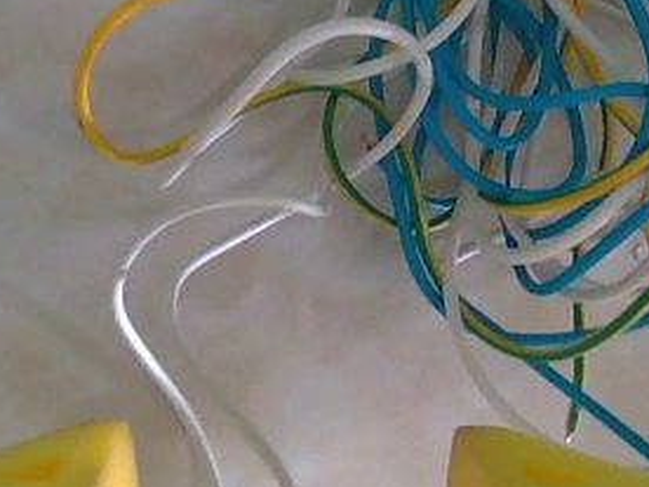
> How far back from the lens is the point at <638, 245>? A rough figure will do.
Roughly 7 inches.
> Distance of the point at <292, 307> from the lens? A rough figure will do.
Roughly 6 inches.
> Compute the depth of the point at <464, 377> in camera coordinates. A rough figure will do.
Roughly 6 inches.
> Depth of the point at <266, 139> from the viewer? A rough figure will do.
Roughly 6 inches.
